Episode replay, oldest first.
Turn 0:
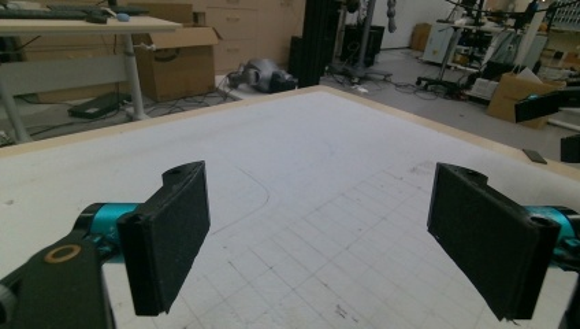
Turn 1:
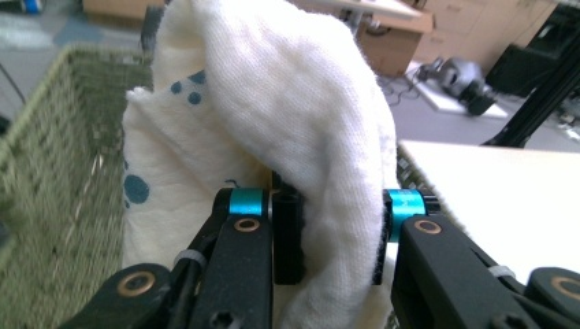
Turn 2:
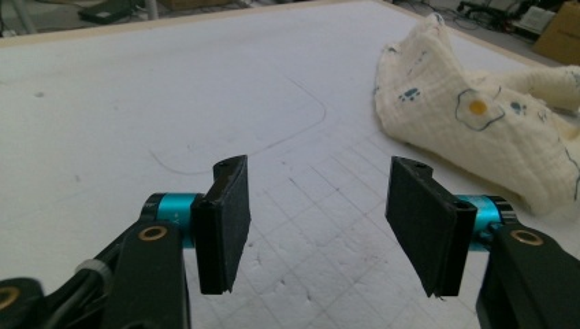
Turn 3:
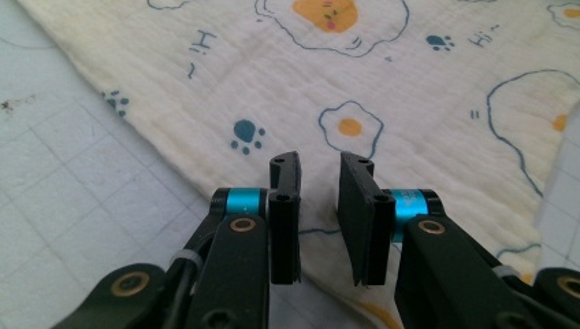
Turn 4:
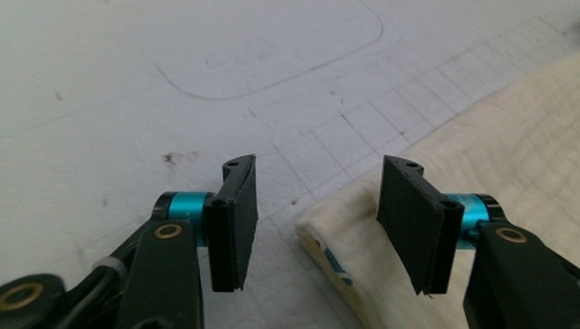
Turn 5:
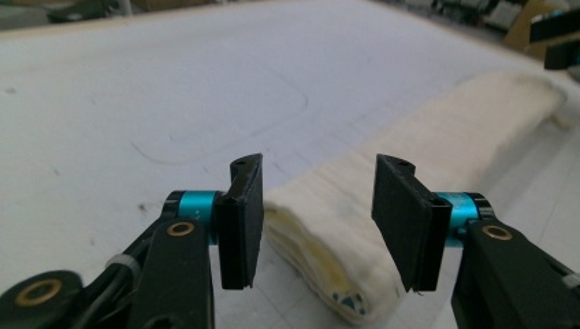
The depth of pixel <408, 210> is eight centimetres.
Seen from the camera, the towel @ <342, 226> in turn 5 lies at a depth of twelve centimetres.
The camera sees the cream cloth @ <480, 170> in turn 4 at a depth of fourteen centimetres.
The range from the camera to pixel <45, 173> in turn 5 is sixteen centimetres.
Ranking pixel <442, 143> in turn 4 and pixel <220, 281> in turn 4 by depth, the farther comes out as pixel <442, 143> in turn 4.
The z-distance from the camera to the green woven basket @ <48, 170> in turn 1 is twenty centimetres.
